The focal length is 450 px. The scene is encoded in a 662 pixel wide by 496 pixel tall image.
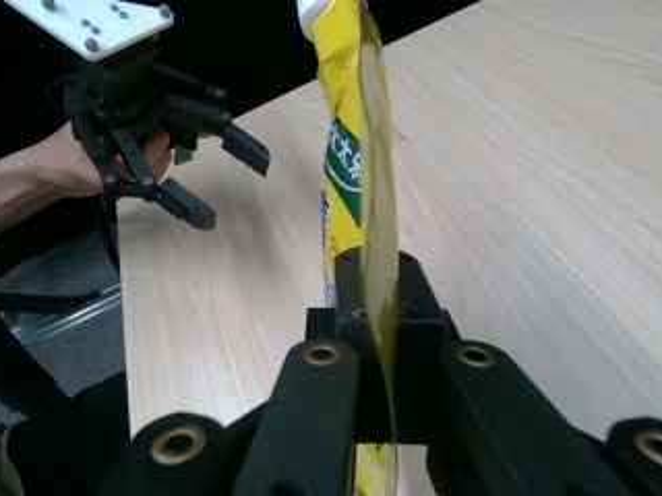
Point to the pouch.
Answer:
(365, 156)

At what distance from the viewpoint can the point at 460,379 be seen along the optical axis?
0.066 m

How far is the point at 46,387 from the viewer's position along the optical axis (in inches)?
23.08

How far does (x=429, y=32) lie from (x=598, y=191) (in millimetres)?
299

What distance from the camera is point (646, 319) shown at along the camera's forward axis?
257 millimetres

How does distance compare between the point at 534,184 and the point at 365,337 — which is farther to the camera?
the point at 534,184

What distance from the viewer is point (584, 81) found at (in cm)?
39.3

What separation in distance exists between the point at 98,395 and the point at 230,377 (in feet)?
0.758

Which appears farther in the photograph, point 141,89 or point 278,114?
point 278,114

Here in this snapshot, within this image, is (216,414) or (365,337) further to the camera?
(216,414)

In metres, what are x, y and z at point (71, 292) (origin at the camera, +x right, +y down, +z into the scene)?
(-0.828, 0.142, 1.419)

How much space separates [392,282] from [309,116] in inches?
16.92

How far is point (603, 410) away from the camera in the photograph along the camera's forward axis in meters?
0.235

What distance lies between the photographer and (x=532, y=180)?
0.342 m

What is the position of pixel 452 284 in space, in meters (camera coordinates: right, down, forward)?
(0.082, 0.025, 0.307)

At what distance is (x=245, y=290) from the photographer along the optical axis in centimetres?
35.6

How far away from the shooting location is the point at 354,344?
7.6 centimetres

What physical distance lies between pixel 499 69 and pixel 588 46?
0.265 ft
